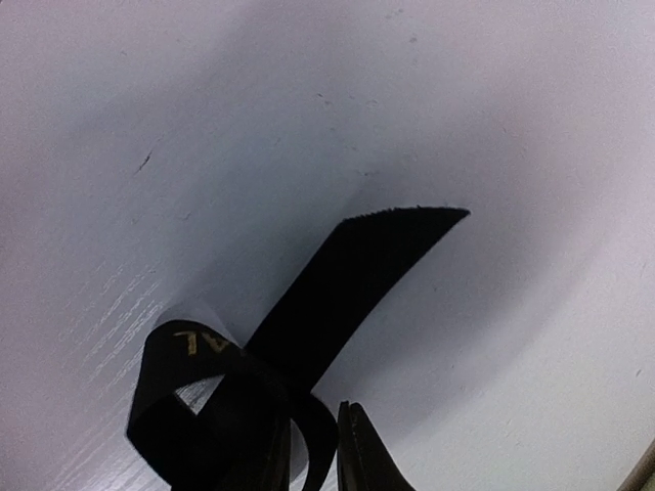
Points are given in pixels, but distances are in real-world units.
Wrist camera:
The distance of the point at (477, 391) from the point at (52, 447) is about 176 mm.
The distance from the camera to the point at (472, 462) comes out to 117 mm.
The point at (477, 391) has a depth from the camera of 114 mm.
Seen from the camera, the point at (463, 322) lies at a depth of 110 mm.
As far as I can tell, the point at (52, 447) is 99 mm from the camera.
In camera coordinates, the point at (331, 238) has a depth of 102 mm.
Looking through the camera, the point at (534, 63) is about 106 mm away.
